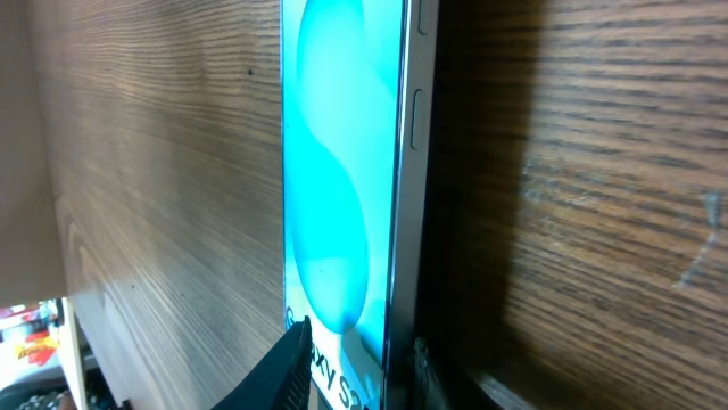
sensor-to-phone distance: 8 centimeters
shift to point the fingers at the phone: left 0 centimeters / up 7 centimeters
